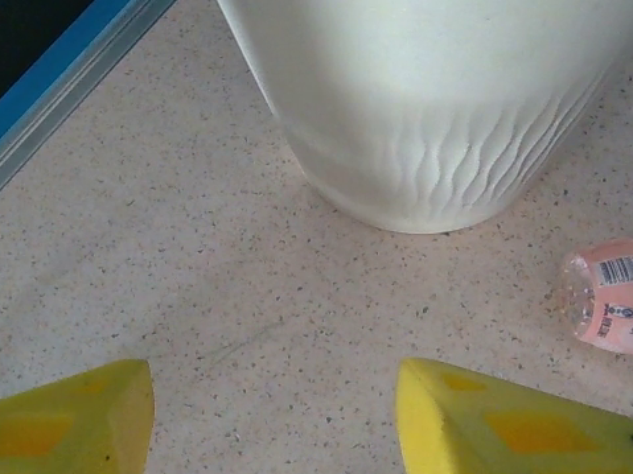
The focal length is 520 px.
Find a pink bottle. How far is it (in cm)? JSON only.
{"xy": [627, 293], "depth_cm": 29.7}
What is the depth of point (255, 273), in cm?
42.0
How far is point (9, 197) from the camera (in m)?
0.508
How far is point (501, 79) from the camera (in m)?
0.203
